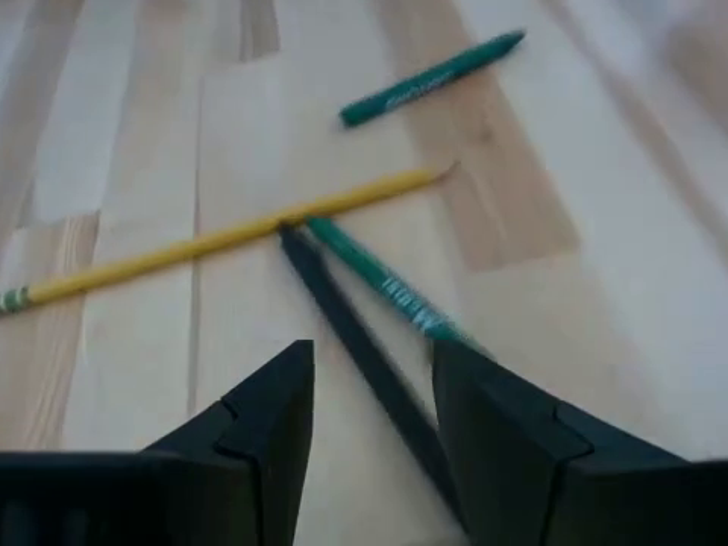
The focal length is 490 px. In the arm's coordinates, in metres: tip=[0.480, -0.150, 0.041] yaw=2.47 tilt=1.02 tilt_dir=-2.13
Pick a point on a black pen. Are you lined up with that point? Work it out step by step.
Black pen: pixel (358, 349)
Spot straight below the gripper: (392, 426)
Gap right in the image: about -0.008 m
Gap up in the image: about 0.024 m
Image right, in the arm's axes = (cos(yaw), sin(yaw)) = (cos(2.47), sin(2.47)) = (-0.783, 0.622)
Image up, in the arm's axes = (-sin(yaw), cos(yaw)) = (-0.622, -0.783)
Move = gap right * image right + gap up * image up = -0.008 * (-0.783, 0.622) + 0.024 * (-0.622, -0.783) = (-0.009, -0.024) m
New position = tip + move = (0.480, -0.150) + (-0.009, -0.024) = (0.471, -0.174) m
Length of the move = sqrt((-0.009)^2 + (-0.024)^2) = 0.026 m
Lined up (within 0.02 m)? 0.026 >= 0.02, so no
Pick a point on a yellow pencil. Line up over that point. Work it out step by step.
Yellow pencil: pixel (222, 235)
Spot straight below the gripper: (392, 426)
Gap right in the image: about -0.059 m
Gap up in the image: about 0.077 m
Image right, in the arm's axes = (cos(yaw), sin(yaw)) = (cos(2.47), sin(2.47)) = (-0.783, 0.622)
Image up, in the arm's axes = (-sin(yaw), cos(yaw)) = (-0.622, -0.783)
Move = gap right * image right + gap up * image up = -0.059 * (-0.783, 0.622) + 0.077 * (-0.622, -0.783) = (-0.002, -0.097) m
New position = tip + move = (0.480, -0.150) + (-0.002, -0.097) = (0.478, -0.247) m
Length of the move = sqrt((-0.002)^2 + (-0.097)^2) = 0.097 m
Lined up before moving (within 0.02 m)? 0.097 >= 0.02, so no
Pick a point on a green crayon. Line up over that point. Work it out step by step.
Green crayon: pixel (382, 281)
Spot straight below the gripper: (392, 426)
Gap right in the image: about 0.001 m
Gap up in the image: about 0.048 m
Image right, in the arm's axes = (cos(yaw), sin(yaw)) = (cos(2.47), sin(2.47)) = (-0.783, 0.622)
Image up, in the arm's axes = (-sin(yaw), cos(yaw)) = (-0.622, -0.783)
Move = gap right * image right + gap up * image up = 0.001 * (-0.783, 0.622) + 0.048 * (-0.622, -0.783) = (-0.031, -0.037) m
New position = tip + move = (0.480, -0.150) + (-0.031, -0.037) = (0.449, -0.187) m
Length of the move = sqrt((-0.031)^2 + (-0.037)^2) = 0.048 m
Lined up before moving (within 0.02 m)? 0.048 >= 0.02, so no
